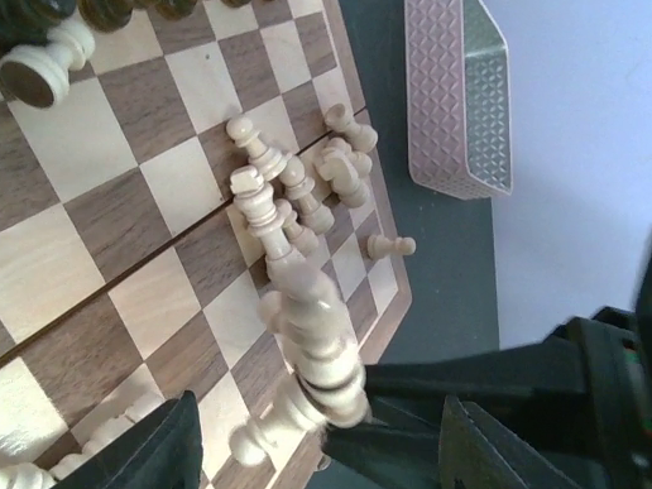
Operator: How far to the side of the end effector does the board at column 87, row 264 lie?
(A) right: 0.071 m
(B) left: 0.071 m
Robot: B
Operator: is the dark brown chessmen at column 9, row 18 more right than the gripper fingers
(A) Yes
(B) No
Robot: B
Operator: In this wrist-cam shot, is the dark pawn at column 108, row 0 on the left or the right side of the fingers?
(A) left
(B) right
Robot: A
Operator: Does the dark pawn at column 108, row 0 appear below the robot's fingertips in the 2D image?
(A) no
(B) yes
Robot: A
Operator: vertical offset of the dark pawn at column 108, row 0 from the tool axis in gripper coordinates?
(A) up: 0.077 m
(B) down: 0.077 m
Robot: A
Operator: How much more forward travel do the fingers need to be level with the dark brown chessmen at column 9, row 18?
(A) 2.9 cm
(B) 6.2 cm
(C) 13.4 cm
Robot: B
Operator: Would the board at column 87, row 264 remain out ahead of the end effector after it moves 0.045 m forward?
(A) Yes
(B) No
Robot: A
